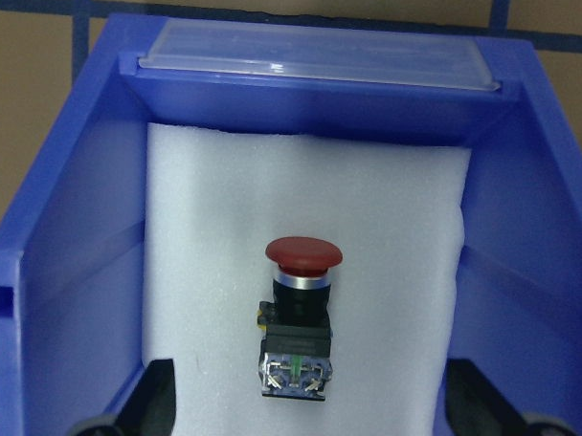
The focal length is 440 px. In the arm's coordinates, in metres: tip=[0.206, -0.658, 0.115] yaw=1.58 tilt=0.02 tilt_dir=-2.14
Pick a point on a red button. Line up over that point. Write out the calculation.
Red button: at (302, 256)
Where the gripper would land: (307, 311)
Offset right in the image ≈ -0.002 m
Offset up in the image ≈ 0.029 m
Image right, in the arm's axes = (cos(yaw), sin(yaw)) = (cos(1.58), sin(1.58)) = (-0.009, 1.000)
Image up, in the arm's axes = (-sin(yaw), cos(yaw)) = (-1.000, -0.009)
Move = offset right × image right + offset up × image up = -0.002 × (-0.009, 1.000) + 0.029 × (-1.000, -0.009) = (-0.029, -0.002) m
Target = tip + move = (0.206, -0.658) + (-0.029, -0.002) = (0.177, -0.660) m
Distance to move = √((-0.029)² + (-0.002)²) = 0.029 m
Already lined up (within 0.02 m)? 0.029 ≥ 0.02, so no
